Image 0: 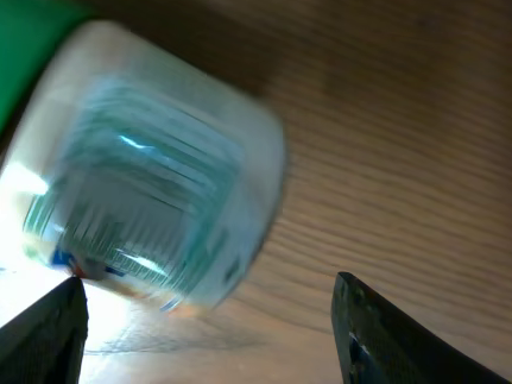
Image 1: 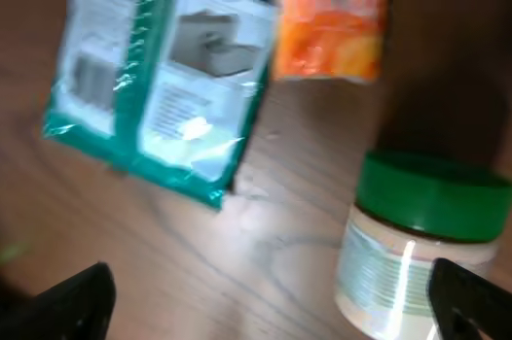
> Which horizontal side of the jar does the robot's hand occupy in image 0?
right
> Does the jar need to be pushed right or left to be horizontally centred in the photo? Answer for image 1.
left
